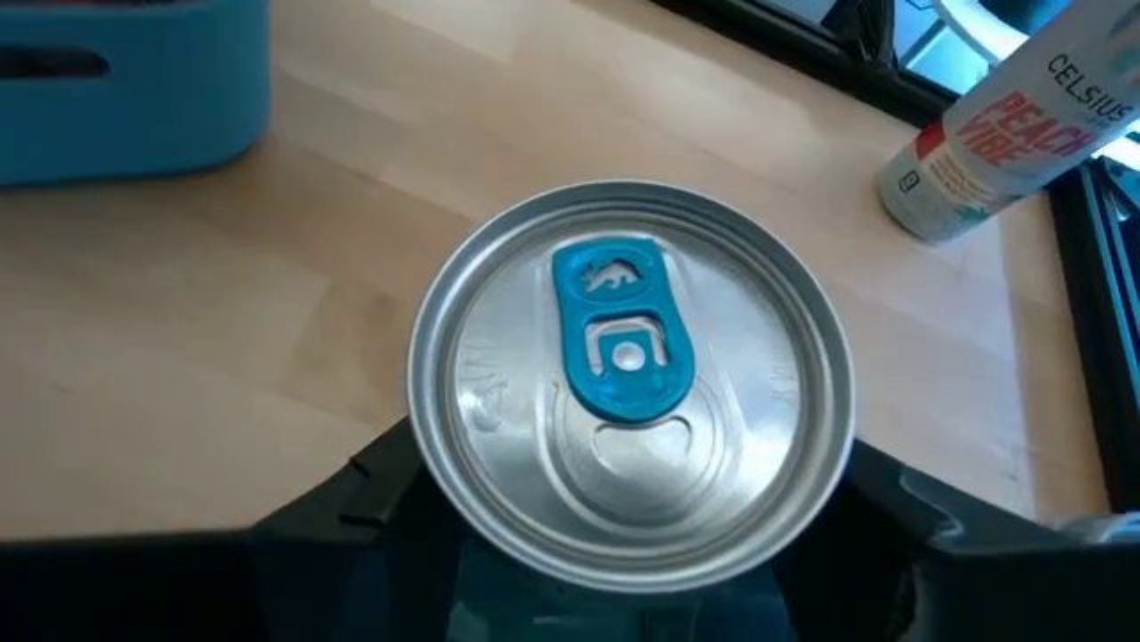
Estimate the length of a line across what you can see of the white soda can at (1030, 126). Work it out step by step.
True size ≈ 5.4 cm
Opposite edges: (988, 76), (1066, 169)
Size in the image = √((1066 − 988)² + (169 − 76)²) = 121 px
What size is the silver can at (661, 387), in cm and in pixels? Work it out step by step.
True size ≈ 5.8 cm
Opposite edges: (408, 387), (852, 387)
Size in the image = 852 − 408 = 444 px
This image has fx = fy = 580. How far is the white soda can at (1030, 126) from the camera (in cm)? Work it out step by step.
Distance = focal length × true size / size in the image = 580 × 5.4 / 121 = 25.9 cm
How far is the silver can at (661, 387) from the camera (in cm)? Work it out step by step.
Distance = focal length × true size / size in the image = 580 × 5.8 / 444 = 7.6 cm
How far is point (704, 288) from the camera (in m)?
0.083
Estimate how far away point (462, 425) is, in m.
0.073
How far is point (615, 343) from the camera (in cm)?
7.7
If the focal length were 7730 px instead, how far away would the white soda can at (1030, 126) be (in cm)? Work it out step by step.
Distance = focal length × true size / size in the image = 7730 × 5.4 / 121 = 345.0 cm
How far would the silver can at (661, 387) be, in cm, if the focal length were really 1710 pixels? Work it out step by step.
Distance = focal length × true size / size in the image = 1710 × 5.8 / 444 = 22.3 cm
